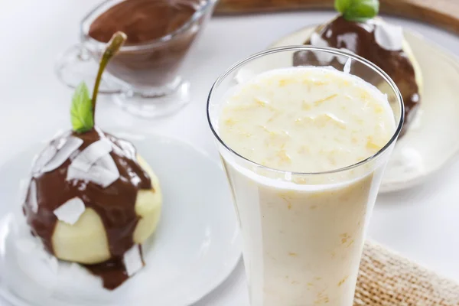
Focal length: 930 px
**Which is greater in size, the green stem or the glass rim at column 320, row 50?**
glass rim

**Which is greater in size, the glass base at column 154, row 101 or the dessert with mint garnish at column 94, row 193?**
dessert with mint garnish

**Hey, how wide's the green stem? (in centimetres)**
0.4

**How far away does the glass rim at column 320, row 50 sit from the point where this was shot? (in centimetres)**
38.1

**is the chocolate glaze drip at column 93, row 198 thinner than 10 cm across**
Yes

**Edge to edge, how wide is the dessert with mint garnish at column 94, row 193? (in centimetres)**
6.4

